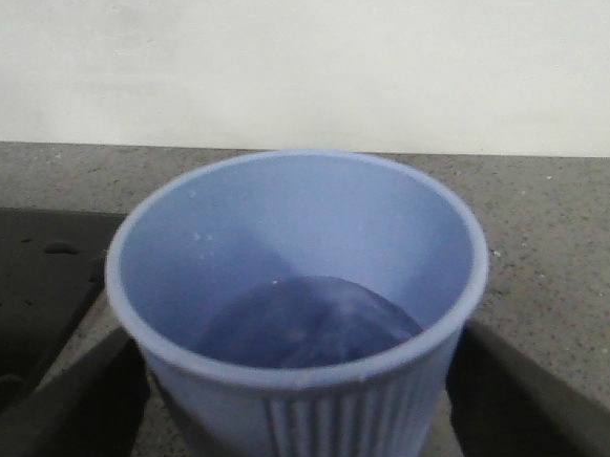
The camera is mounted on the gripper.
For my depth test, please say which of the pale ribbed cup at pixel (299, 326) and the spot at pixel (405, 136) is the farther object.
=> The spot at pixel (405, 136).
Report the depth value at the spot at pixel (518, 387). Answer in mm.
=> 86 mm.
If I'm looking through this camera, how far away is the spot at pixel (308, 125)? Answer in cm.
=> 37.6 cm.
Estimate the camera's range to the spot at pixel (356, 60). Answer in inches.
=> 13.6 in.
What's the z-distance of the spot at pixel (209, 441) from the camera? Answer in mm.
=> 87 mm.
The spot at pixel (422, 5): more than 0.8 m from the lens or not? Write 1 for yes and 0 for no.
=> 0
